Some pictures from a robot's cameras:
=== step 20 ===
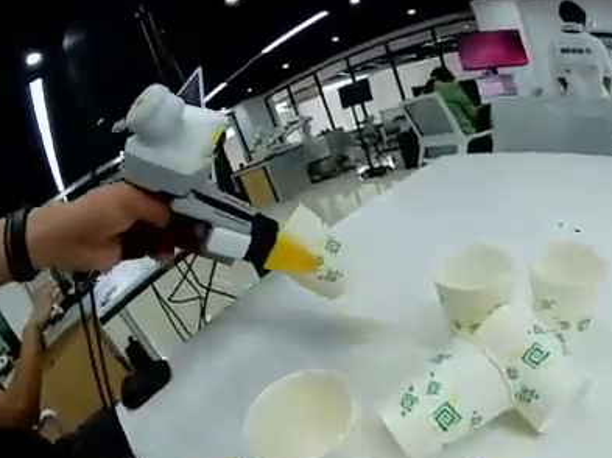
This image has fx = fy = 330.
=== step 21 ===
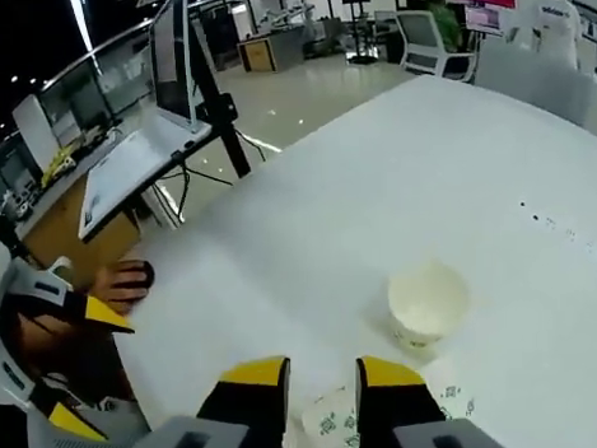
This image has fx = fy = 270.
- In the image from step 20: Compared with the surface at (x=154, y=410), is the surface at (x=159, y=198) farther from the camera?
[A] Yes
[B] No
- B
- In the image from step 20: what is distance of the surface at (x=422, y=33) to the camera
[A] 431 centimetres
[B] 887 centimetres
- A
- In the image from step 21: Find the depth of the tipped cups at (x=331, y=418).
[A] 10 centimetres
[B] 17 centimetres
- B
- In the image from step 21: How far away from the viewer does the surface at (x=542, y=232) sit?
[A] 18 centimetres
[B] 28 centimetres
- B
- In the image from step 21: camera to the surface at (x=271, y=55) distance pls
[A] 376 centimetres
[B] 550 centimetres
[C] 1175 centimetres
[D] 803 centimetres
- A
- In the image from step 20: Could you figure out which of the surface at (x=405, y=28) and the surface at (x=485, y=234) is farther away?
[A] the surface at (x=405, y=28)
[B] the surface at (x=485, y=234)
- A
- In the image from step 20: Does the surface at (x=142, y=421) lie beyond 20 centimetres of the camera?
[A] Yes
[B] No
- A
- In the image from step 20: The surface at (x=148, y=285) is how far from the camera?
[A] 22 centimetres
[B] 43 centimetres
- B
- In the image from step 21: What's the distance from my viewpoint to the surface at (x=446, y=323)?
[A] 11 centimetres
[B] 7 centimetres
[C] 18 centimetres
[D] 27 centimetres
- C
